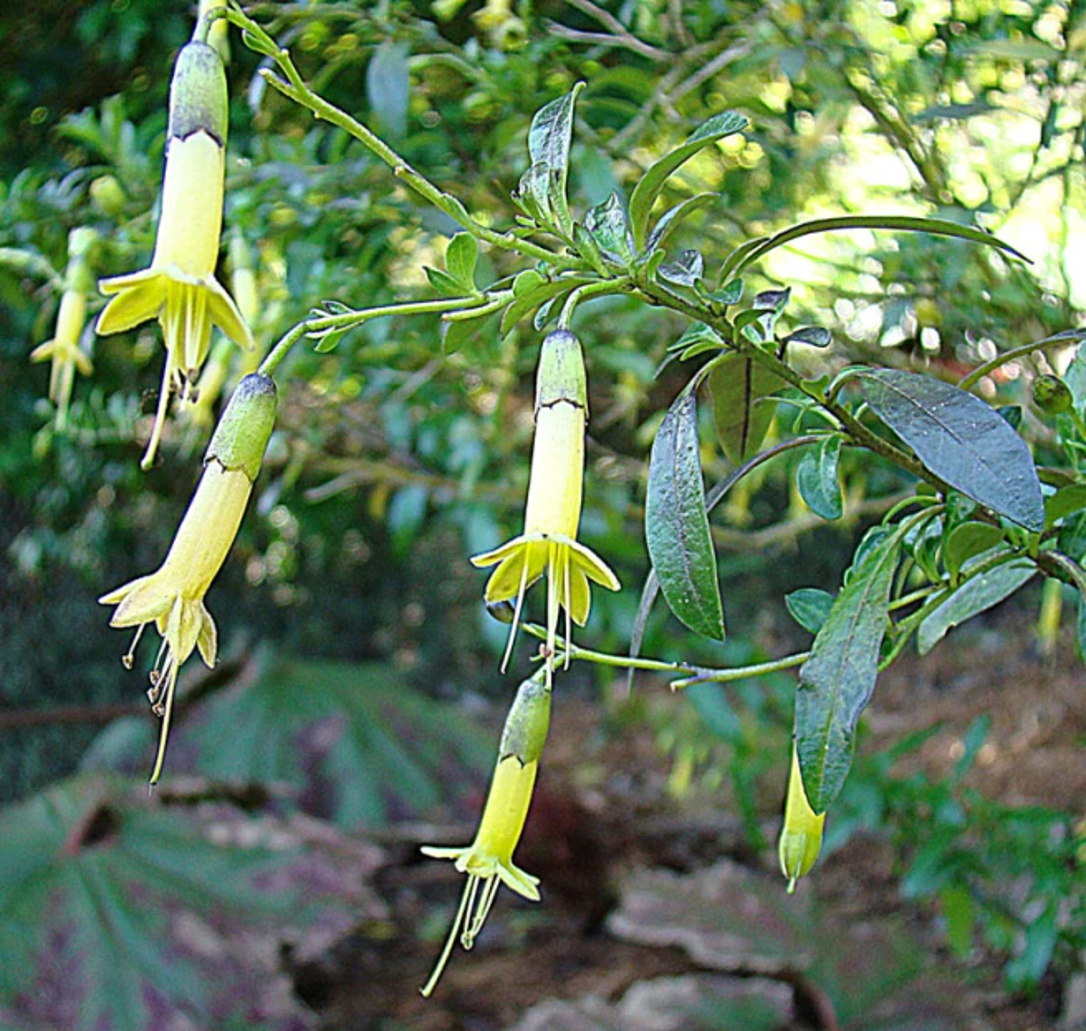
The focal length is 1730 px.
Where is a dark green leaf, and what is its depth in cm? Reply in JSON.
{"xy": [843, 676], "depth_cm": 22.1}
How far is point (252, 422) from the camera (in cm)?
22.9
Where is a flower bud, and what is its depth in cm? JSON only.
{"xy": [798, 829], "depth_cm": 24.1}
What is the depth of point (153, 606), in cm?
22.7
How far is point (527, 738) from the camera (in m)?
0.240
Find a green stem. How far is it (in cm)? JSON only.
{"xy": [379, 144], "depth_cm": 20.6}
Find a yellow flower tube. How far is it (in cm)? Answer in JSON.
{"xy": [184, 237], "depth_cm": 22.5}
